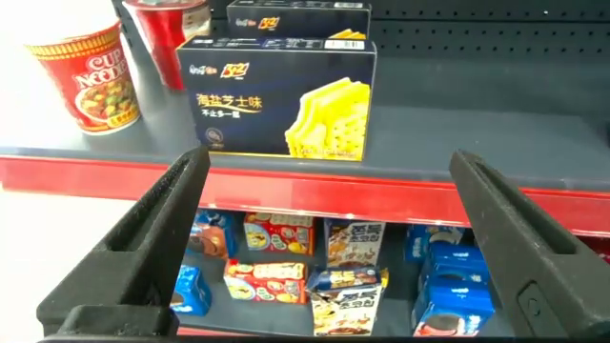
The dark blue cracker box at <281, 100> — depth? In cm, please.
Its depth is about 29.1 centimetres.
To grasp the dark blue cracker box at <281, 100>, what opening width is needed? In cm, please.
Something like 11.4 centimetres.
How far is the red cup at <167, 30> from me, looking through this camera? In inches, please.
Depth: 15.5 inches.
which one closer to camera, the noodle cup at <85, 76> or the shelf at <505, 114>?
The noodle cup is nearer the lens.
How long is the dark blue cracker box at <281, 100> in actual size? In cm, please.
It's 17.4 centimetres long.
